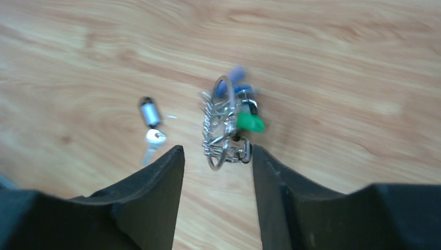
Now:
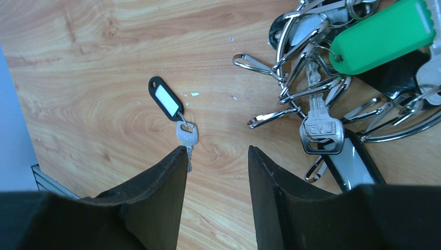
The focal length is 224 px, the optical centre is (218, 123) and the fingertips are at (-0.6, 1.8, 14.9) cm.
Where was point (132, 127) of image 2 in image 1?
[108, 123]
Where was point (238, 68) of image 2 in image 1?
[204, 112]
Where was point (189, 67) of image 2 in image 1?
[174, 100]
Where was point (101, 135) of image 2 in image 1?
[71, 121]
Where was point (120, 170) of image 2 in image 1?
[77, 153]
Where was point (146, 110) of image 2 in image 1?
[129, 115]
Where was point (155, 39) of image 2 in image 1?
[159, 76]
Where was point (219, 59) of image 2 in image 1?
[195, 103]
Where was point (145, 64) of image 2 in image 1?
[144, 87]
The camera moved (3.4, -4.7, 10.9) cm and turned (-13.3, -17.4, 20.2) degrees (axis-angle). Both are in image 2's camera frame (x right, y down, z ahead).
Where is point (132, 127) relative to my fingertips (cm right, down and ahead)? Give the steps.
In image 1: (108, 123)
Lens distortion: small
Without the rotation = (108, 123) rotated by (13.3, 17.4, -20.2) degrees = (179, 97)
Disparity in x = 179 - 132 = 47 px
Pixels from centre = 179 - 218 = -39 px
Depth = (focal length × move right - pixels from centre × move ahead) / disparity = (224 × 3.4 - (-39) × 10.9) / 47 = (761.6 - (-425.1)) / 47 = 1186.7 / 47 = 25.2 cm
Right of the camera = (x - centre x) × depth / focal length = (132 - 218) × 25.2 / 224 = -9.7 cm
Down from the camera = (y - centre y) × depth / focal length = (127 - 123) × 25.2 / 224 = 0.5 cm
Offset = (right, down, depth) - fingertips = (-9.7, 0.5, 25.2) - (-0.6, 1.8, 14.9) = (-9.1, -1.3, 10.3) cm
Between the fingers? no
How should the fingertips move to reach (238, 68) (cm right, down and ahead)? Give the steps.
In image 1: (204, 112)
Lens distortion: small, but the shift is too small to rely on once the turn is undone
Estimated depth ≈ 15.4 cm
Right of the camera = (x - centre x) × depth / focal length = (238 - 218) × 15.4 / 224 = 1.4 cm
Down from the camera = (y - centre y) × depth / focal length = (68 - 123) × 15.4 / 224 = -3.8 cm
Offset = (right, down, depth) - fingertips = (1.4, -3.8, 15.4) - (-0.6, 1.8, 14.9) = (2.0, -5.6, 0.5) cm
Between the fingers? no
